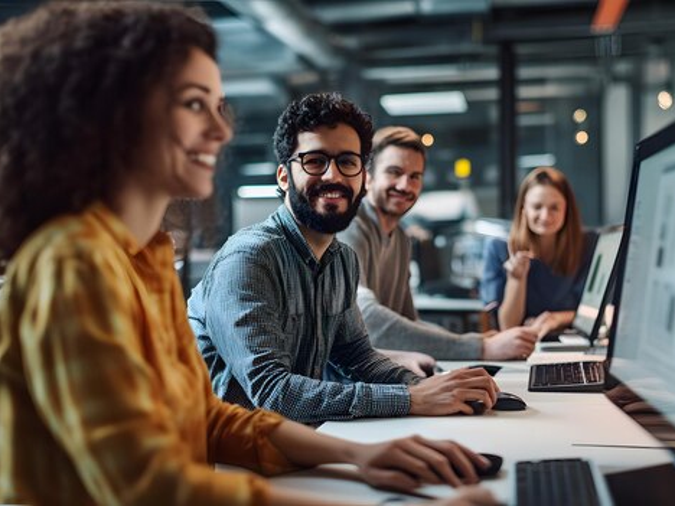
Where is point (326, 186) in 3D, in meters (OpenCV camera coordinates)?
(-0.02, -0.15, 1.82)

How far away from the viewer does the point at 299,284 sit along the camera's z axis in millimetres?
1756

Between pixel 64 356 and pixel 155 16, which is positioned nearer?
pixel 64 356

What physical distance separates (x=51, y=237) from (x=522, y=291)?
2.54 m

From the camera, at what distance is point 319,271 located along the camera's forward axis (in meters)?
1.82

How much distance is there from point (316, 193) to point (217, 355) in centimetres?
43

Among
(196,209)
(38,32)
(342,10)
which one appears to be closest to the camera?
(38,32)

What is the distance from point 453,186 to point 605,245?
538 cm

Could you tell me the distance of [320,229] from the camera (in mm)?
1811

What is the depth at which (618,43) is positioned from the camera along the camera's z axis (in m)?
7.32

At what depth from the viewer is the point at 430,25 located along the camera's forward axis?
7578mm

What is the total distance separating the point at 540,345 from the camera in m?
2.78

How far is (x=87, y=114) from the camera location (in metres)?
0.92

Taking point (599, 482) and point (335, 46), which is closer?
point (599, 482)

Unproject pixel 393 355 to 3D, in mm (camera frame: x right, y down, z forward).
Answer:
(158, 292, 2266)

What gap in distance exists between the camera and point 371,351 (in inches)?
76.0

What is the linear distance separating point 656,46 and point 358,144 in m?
6.39

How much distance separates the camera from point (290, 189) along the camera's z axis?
6.10ft

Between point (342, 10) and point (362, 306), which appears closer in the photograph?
point (362, 306)

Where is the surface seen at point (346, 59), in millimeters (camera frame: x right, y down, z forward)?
(94, -1914, 7895)

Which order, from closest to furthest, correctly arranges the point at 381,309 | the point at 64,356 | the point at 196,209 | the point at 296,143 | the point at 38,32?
the point at 64,356 < the point at 38,32 < the point at 196,209 < the point at 296,143 < the point at 381,309

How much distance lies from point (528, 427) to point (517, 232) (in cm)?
209

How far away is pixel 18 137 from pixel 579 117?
7349mm
